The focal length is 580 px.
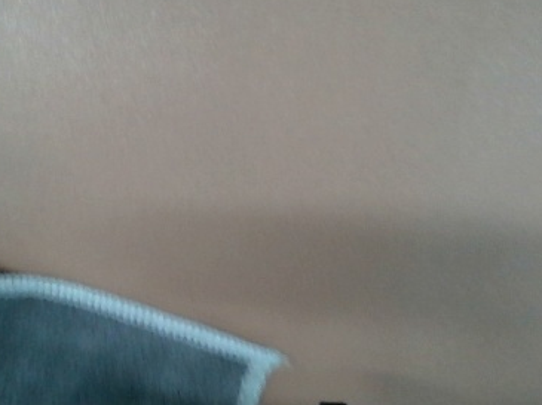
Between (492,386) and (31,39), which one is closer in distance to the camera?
(31,39)

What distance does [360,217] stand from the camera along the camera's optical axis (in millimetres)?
187

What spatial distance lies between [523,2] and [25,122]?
6.15 inches

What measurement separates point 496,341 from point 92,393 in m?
0.135

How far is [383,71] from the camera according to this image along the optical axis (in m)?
0.181

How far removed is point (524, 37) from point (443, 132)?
0.120 feet

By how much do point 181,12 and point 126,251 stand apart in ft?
0.253

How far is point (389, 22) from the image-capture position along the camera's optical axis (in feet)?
0.589

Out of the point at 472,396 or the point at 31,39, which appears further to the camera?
the point at 472,396

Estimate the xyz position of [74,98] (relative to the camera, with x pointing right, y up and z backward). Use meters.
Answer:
(-0.062, 0.033, -0.175)

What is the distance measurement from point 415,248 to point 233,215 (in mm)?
59

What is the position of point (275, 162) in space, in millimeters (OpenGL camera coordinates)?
(1, 13, -182)

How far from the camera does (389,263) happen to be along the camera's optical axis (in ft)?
0.622

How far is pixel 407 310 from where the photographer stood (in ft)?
0.630

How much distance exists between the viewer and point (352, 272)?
0.620ft

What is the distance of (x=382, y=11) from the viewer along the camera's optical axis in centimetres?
17.9

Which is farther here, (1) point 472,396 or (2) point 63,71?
(1) point 472,396

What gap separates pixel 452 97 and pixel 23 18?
0.442 ft

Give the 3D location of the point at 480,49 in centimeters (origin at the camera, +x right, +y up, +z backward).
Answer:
(6.2, 4.6, -18.3)

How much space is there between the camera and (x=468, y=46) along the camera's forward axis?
0.598 feet

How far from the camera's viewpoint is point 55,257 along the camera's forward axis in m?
0.181
